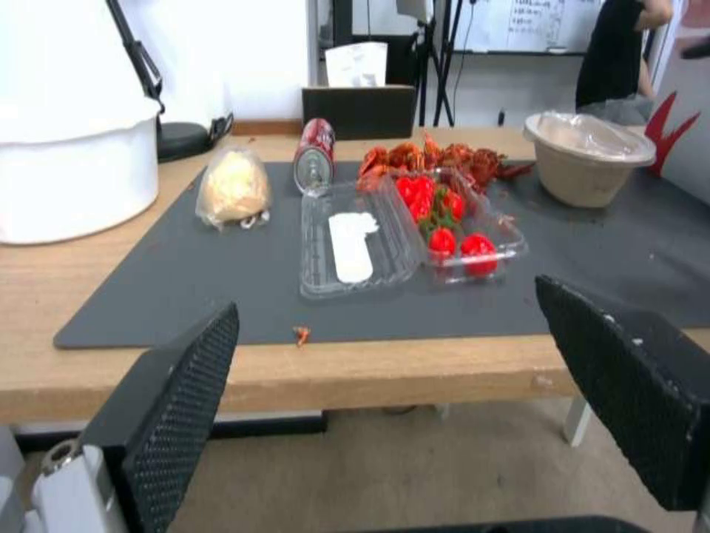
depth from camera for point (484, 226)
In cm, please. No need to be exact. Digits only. 39
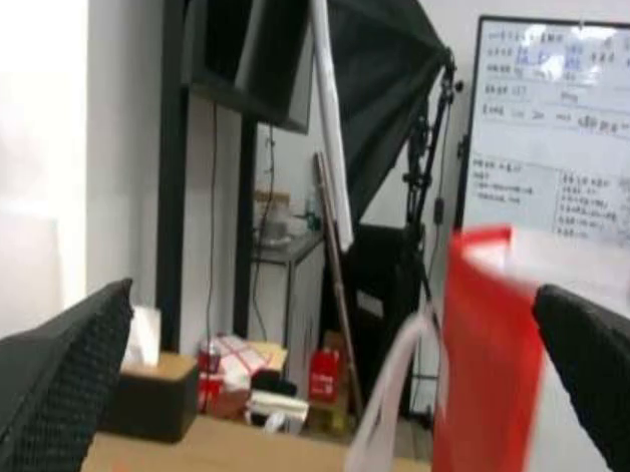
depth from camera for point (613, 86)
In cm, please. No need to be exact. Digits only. 234
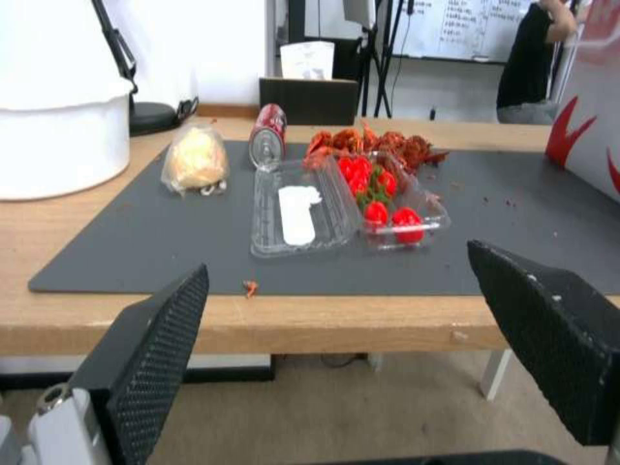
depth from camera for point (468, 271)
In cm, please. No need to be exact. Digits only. 32
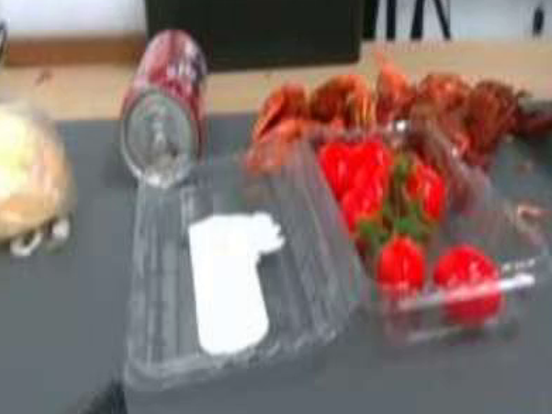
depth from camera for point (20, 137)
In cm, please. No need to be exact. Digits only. 43
